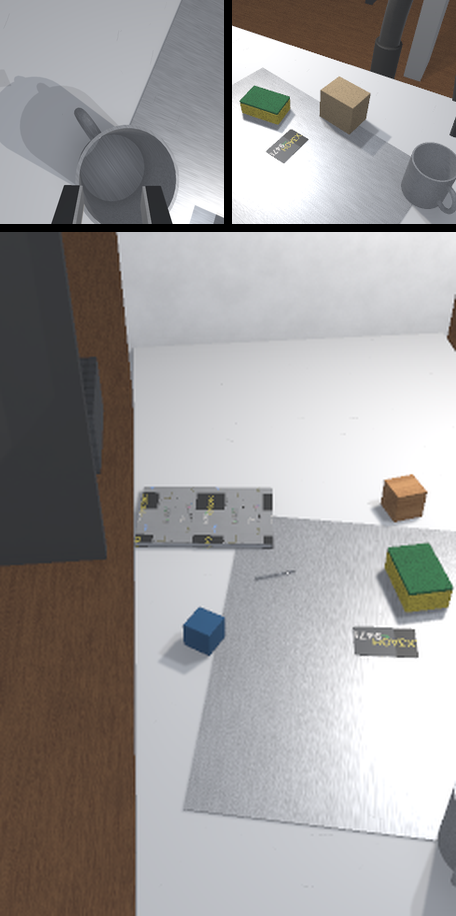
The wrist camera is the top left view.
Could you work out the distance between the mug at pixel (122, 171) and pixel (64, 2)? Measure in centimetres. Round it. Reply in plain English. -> Straight line: 26 cm.
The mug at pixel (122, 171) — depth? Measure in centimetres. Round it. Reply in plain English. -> About 26 cm.
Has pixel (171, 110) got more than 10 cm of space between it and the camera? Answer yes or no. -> yes
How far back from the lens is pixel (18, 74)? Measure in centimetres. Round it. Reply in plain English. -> That's 27 cm.
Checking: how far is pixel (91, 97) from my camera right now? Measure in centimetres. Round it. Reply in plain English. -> It's roughly 28 cm from the lens.
